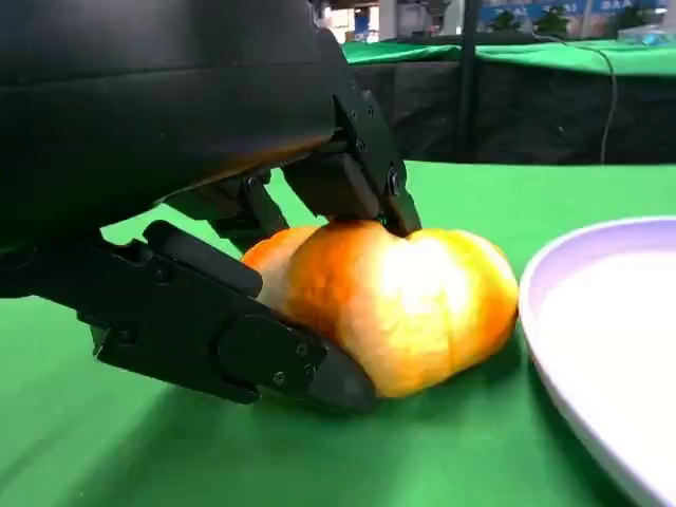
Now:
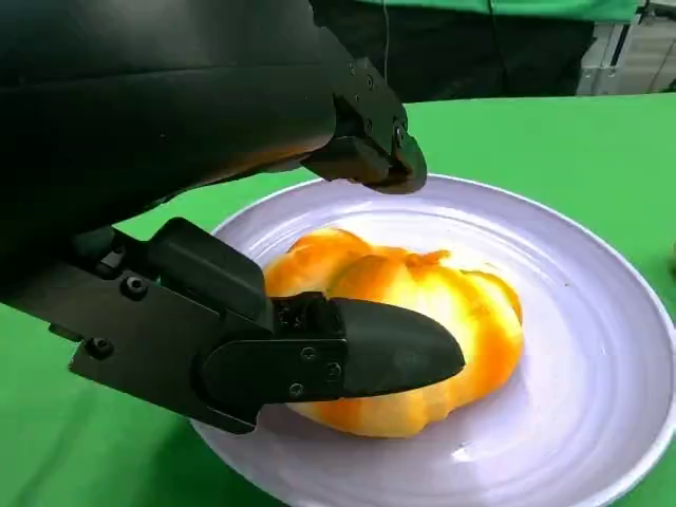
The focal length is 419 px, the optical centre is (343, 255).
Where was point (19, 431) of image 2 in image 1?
[328, 446]
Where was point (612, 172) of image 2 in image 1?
out of view
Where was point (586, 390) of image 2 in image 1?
out of view
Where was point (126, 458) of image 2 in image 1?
out of view
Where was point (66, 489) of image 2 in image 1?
out of view
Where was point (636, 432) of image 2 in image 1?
out of view
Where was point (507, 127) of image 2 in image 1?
out of view
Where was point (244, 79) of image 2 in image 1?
on the gripper
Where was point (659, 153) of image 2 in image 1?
out of view
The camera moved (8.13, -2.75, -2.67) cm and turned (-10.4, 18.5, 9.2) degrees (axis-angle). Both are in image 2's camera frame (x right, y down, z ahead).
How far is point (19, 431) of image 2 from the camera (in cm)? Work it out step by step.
Same point in image 1: (328, 446)
Lens distortion: small
With the camera's turn undone = (328, 446) rotated by (10.4, -18.5, -9.2) degrees = (217, 378)
Shift in x = 217 - 19 = 198 px
Pixels from centre = 217 - 343 = -126 px
Depth = (focal length * move right - pixels from centre * move ahead) / shift = (419 * 8.13 - (-126) * (-2.67)) / 198 = (3406.47 - 336.42) / 198 = 3070.05 / 198 = 15.5 cm
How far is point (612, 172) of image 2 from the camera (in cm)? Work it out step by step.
Same point in image 1: out of view, so can't triangulate
Depth ≈ 30.0 cm
